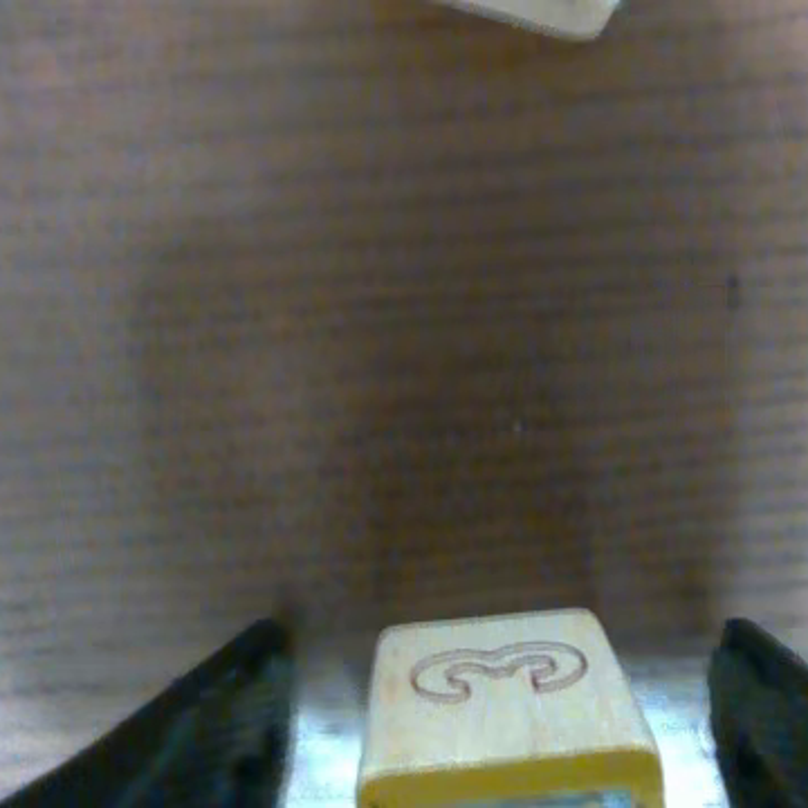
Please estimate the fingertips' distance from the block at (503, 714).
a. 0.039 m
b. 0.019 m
b.
